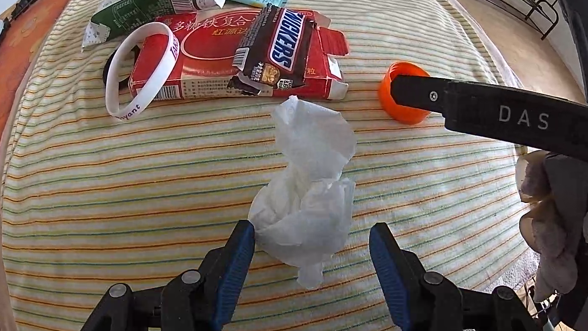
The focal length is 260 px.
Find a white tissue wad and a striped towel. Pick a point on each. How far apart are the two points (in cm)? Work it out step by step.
White tissue wad: at (298, 215), depth ≈ 11.1 cm
Striped towel: at (104, 200), depth ≈ 11.9 cm
Offset across the image ≈ 11.9 cm
Depth offset = 11.9 − 11.1 = 0.8 cm
Distance = √(offset across the image² + depth offset²) = √(11.9² + 0.8²) = 11.9 cm
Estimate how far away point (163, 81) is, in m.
0.138
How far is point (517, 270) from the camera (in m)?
0.163
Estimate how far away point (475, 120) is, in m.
0.090
